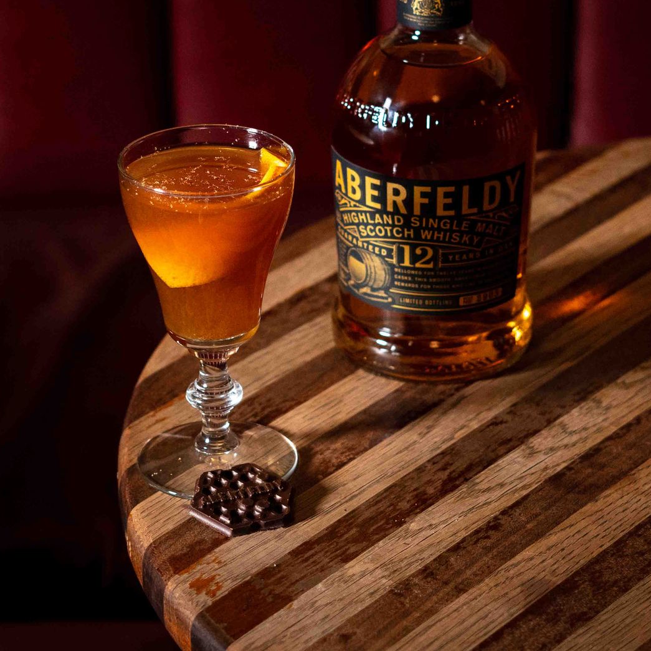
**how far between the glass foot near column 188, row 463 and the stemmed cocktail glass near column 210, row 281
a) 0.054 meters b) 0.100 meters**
b)

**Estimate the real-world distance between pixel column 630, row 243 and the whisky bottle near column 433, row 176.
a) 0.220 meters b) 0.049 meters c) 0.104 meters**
a)

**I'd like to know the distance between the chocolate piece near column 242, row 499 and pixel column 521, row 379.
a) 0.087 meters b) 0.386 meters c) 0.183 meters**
c)

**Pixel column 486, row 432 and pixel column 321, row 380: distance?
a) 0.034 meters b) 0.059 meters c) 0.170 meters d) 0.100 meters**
d)

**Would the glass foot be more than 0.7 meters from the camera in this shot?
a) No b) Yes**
b)

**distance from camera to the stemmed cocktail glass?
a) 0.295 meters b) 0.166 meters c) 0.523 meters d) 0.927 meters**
d)

